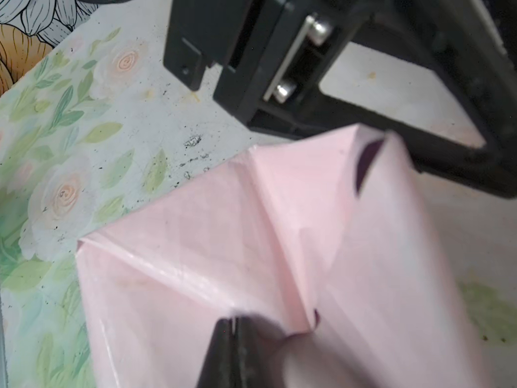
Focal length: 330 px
Looking at this frame, how far are the fingertips from the paper near (204,244) (millimeters)? Format: JSON Answer: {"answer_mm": 27}
